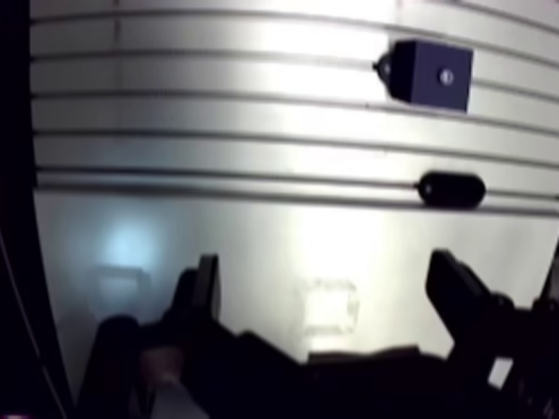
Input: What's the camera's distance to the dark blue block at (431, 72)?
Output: 44.5 cm
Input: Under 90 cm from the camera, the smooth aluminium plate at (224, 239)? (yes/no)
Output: yes
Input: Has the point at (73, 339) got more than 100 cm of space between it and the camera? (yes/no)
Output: no
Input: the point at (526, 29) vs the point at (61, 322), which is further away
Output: the point at (61, 322)
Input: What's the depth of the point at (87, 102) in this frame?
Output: 49.7 cm
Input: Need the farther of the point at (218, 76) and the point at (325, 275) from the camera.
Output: the point at (325, 275)
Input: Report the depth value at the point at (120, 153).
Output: 52.4 cm
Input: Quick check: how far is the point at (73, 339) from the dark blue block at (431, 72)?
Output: 62.4 cm
